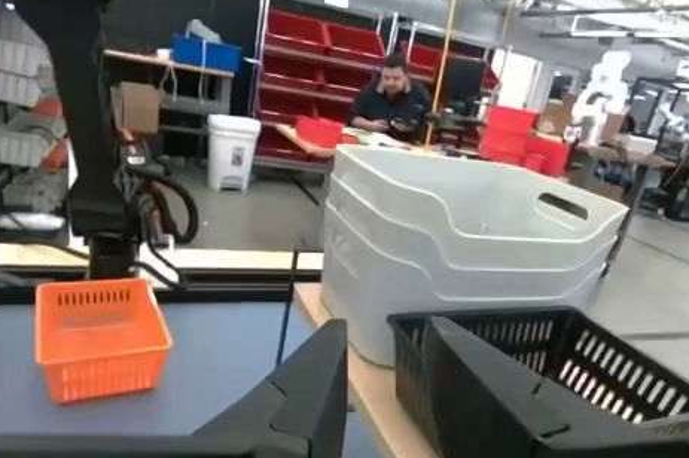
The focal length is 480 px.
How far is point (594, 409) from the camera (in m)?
0.064
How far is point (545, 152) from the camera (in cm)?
273.9
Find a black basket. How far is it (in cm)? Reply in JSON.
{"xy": [552, 339], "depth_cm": 33.6}
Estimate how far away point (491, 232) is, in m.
0.445
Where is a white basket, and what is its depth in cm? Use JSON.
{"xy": [479, 204], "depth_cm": 44.1}
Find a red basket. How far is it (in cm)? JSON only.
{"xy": [295, 33], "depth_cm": 371.3}
